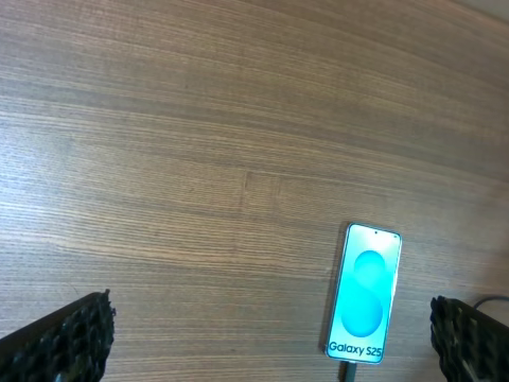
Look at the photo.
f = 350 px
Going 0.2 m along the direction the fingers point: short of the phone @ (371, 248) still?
yes

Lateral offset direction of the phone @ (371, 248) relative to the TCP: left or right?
Right!

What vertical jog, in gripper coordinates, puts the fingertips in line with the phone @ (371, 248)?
0.157 m down

